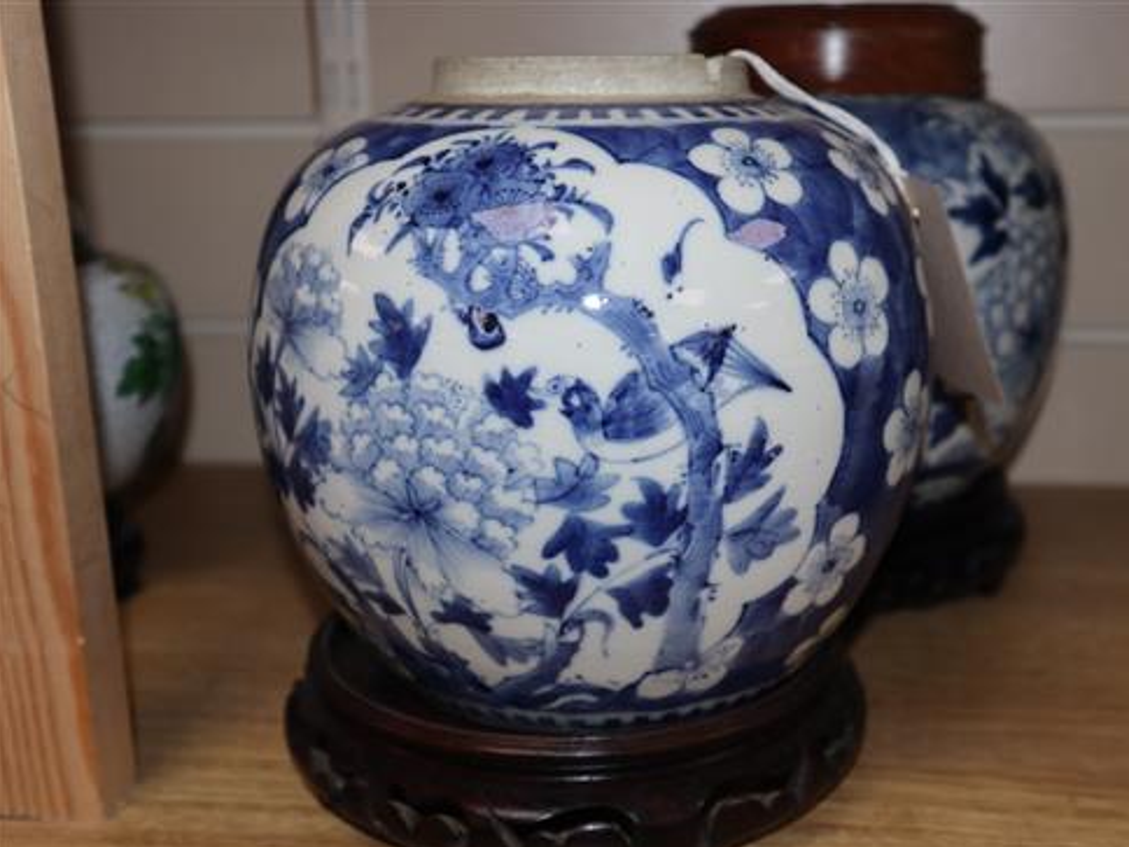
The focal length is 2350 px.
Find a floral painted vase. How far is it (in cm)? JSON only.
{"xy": [591, 383], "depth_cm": 67.2}
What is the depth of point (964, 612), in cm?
92.4
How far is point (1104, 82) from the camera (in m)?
1.004
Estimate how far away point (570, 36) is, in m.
0.874
